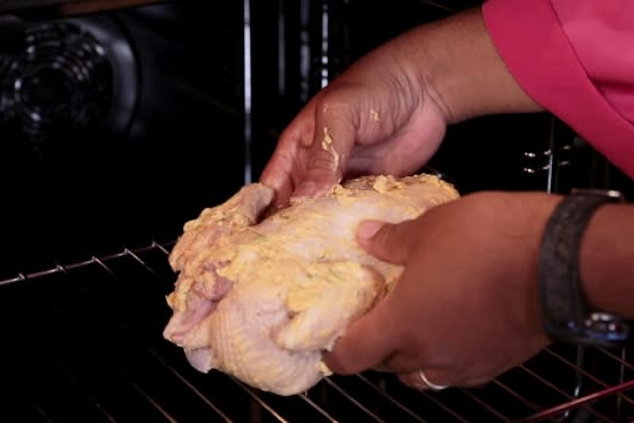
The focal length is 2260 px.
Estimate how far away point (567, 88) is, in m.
1.23
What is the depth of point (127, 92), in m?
1.50
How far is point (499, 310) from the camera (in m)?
1.04
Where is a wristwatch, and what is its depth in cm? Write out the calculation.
Pixel: (567, 279)
Endpoints: (567, 195), (581, 343)
Span in the image = √((581 - 567)² + (343 - 195)²) = 149 px
Physical span ≈ 6.6 cm
Distance from the camera = focal length × physical span / span in the image = 2260 × 6.6 / 149 = 100.1 cm
